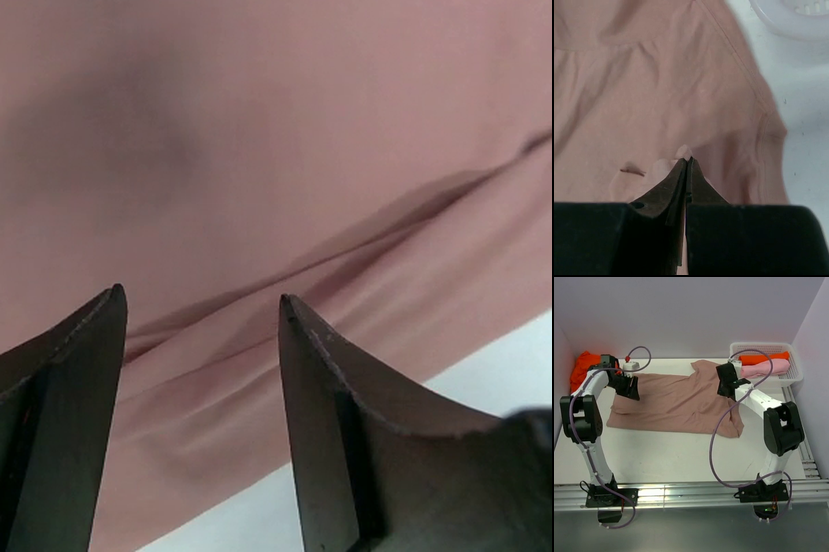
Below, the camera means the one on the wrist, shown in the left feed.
What is the projected distance from the fingertips to the shirt at (199, 114) along the approach direction? (Unit: cm)
For the fingertips to be even with the shirt at (199, 114), the arm must advance 8.7 cm.
what sideways move puts the gripper in line with the shirt at (199, 114)? (Unit: cm)
Measured left/right from the fingertips, the shirt at (199, 114) sits 0.4 cm to the left.
